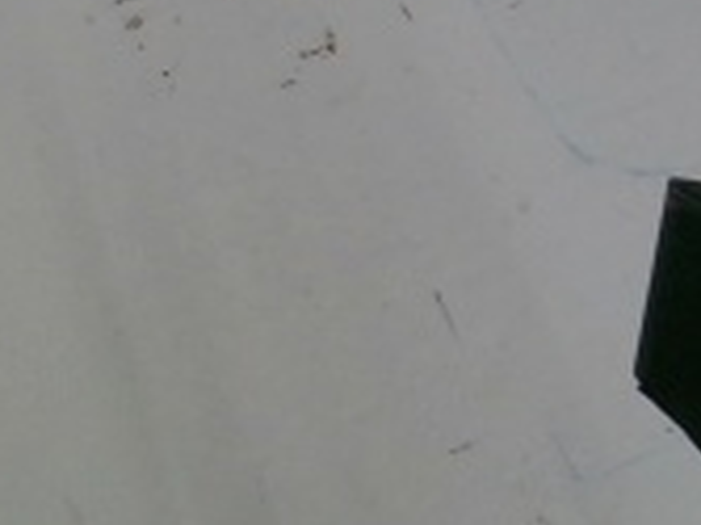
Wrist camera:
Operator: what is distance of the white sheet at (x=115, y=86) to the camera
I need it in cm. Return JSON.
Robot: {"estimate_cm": 29.2}
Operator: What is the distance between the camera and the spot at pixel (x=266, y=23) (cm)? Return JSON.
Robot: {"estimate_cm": 31.0}
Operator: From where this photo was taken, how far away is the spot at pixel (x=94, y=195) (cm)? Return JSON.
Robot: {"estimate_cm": 28.0}
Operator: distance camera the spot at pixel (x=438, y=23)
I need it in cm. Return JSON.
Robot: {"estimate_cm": 32.3}
